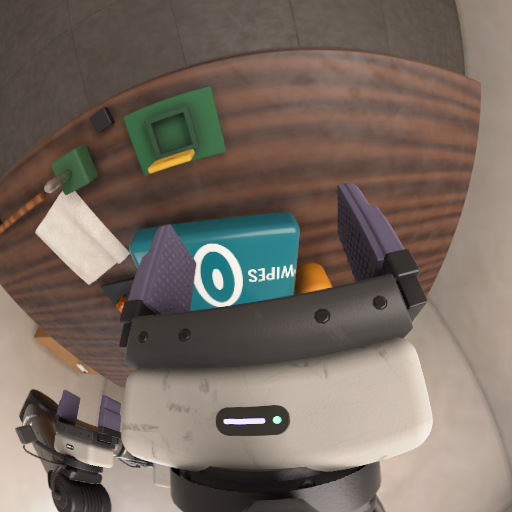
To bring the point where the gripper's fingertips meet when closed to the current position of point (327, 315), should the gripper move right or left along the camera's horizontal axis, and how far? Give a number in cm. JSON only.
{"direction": "right", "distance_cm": 1.9}

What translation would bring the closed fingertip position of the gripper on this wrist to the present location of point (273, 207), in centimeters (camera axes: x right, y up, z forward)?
(2.8, 6.5, 24.4)

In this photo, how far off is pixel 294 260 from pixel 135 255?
0.262m

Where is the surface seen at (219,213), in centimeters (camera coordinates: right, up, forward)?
(-6.1, 7.1, 36.9)

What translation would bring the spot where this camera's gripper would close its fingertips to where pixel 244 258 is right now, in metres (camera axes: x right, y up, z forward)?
(-0.019, -0.020, 0.228)

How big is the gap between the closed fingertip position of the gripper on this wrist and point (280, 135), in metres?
0.235

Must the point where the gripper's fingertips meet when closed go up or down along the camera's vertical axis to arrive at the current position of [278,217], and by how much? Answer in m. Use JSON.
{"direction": "up", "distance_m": 0.045}

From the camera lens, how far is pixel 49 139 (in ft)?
0.742

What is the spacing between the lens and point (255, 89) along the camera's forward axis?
0.826ft

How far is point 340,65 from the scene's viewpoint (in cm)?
23.1

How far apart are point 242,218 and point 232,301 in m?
0.160

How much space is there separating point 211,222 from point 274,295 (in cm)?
18.1

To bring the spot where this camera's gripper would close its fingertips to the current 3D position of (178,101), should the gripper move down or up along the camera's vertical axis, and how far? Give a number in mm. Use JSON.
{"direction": "up", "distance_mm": 188}

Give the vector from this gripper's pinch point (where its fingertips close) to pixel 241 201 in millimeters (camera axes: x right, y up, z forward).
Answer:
(-25, 72, 230)

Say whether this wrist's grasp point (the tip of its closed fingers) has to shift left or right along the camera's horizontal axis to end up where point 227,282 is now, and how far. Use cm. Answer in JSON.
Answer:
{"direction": "left", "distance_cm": 5.0}

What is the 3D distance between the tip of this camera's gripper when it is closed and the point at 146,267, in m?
0.065

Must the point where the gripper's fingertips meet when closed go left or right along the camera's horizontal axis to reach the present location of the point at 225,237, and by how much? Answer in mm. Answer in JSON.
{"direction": "left", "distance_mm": 46}

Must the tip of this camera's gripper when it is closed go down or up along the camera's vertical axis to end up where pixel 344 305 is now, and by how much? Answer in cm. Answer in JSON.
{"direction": "down", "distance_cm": 3.1}

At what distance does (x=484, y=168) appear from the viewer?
85.7cm

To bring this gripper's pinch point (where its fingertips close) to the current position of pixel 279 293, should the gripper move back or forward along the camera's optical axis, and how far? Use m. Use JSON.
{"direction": "forward", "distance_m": 0.292}
